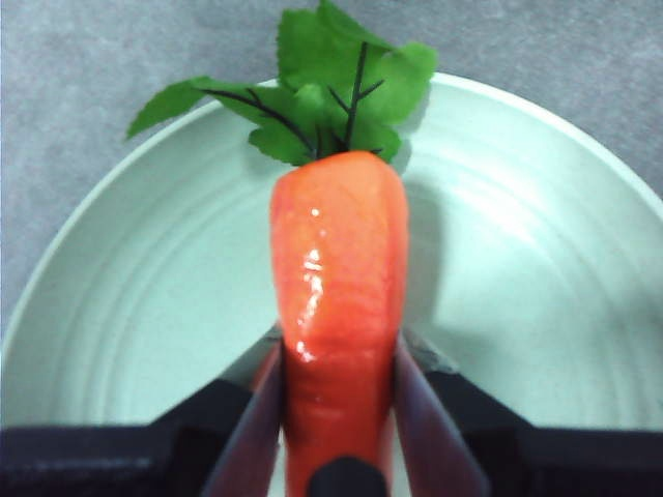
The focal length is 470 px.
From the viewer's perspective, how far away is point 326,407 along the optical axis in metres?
0.11

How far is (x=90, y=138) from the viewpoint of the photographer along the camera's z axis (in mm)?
192

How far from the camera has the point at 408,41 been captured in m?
0.18

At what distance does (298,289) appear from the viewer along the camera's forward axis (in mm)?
114

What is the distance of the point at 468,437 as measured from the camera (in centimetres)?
7.7

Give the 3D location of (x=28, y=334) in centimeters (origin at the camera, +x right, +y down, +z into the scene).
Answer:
(-9.6, 2.7, 14.4)

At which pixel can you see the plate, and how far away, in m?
[539, 259], 0.142 m

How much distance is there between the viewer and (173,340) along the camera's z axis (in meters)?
0.16

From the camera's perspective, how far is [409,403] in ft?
0.35

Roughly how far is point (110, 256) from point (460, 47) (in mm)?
145

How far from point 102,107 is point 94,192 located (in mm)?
64

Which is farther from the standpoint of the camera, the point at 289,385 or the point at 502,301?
the point at 502,301

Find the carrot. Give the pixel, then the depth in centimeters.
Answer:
[338,259], 11.4 centimeters

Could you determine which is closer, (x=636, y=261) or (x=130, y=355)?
(x=636, y=261)

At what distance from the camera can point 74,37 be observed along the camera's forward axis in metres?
0.21

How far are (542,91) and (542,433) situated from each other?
13.7cm

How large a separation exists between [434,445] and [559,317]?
0.07 m

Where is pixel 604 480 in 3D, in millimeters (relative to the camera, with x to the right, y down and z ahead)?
(31, 27, 55)

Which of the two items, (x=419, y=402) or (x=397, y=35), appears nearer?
(x=419, y=402)
